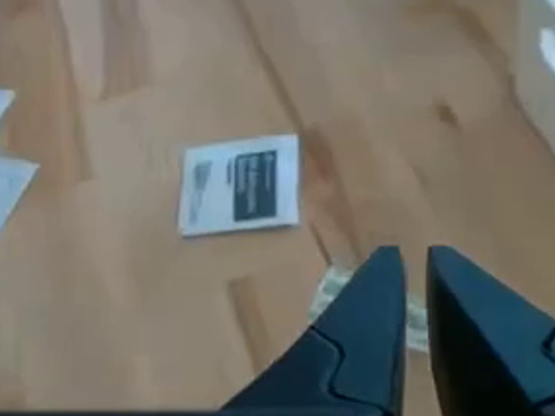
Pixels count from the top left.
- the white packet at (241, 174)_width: 0.054 m
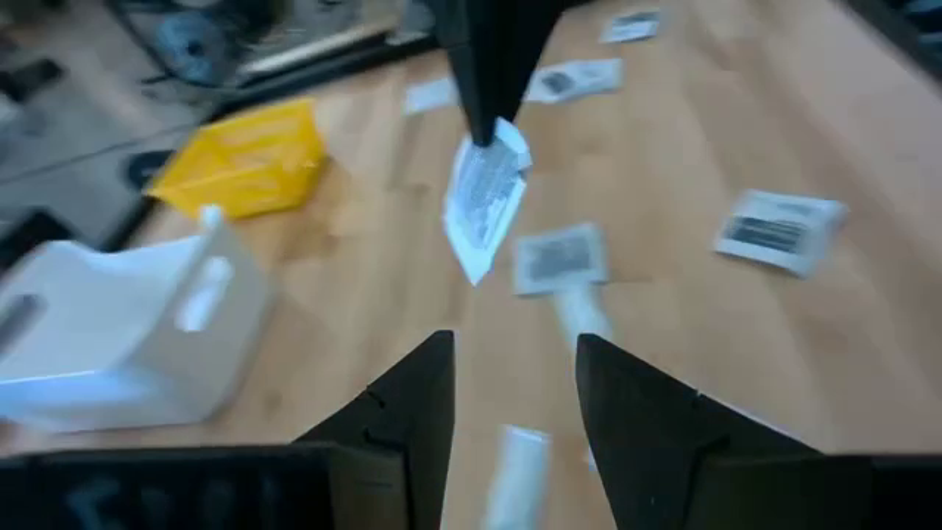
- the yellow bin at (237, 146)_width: 0.169 m
